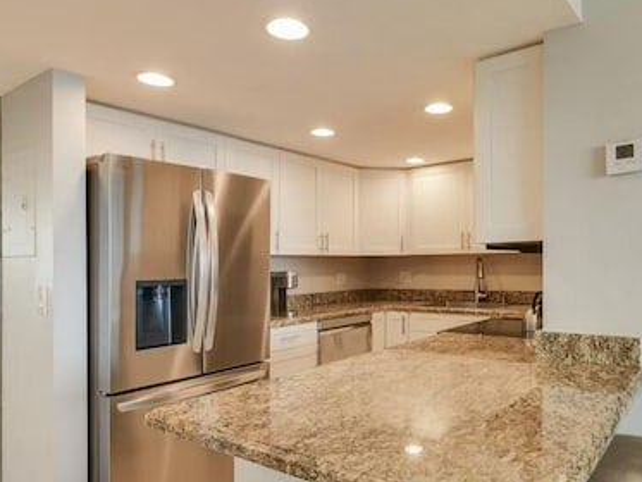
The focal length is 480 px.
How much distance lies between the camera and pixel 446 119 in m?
2.92

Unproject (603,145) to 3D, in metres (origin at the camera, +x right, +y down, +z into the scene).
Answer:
(0.99, -0.34, 1.55)

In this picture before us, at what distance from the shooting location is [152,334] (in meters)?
2.50

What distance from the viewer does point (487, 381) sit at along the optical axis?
4.53 feet

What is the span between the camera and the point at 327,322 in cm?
378

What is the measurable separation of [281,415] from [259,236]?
1.91 m

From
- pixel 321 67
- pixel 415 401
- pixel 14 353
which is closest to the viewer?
pixel 415 401

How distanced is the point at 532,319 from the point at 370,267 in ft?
9.54

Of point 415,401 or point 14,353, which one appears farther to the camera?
point 14,353

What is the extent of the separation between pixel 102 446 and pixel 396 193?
3097 millimetres

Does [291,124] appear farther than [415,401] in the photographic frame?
Yes

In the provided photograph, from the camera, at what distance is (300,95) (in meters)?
2.61

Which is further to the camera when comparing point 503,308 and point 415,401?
point 503,308

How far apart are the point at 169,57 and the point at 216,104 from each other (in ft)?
2.02

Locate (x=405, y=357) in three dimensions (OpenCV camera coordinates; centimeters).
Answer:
(33, 45, 177)

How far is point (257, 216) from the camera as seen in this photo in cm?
297

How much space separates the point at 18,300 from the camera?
8.65 ft

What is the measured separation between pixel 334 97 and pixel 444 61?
0.72 m

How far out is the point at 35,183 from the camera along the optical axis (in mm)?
2555

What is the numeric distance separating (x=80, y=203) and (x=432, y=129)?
2083 mm

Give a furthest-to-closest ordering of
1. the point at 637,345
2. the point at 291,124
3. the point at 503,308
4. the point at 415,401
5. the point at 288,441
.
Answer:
the point at 503,308
the point at 291,124
the point at 637,345
the point at 415,401
the point at 288,441

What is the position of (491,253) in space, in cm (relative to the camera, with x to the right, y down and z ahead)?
(161, 12, 426)

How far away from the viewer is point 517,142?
185cm
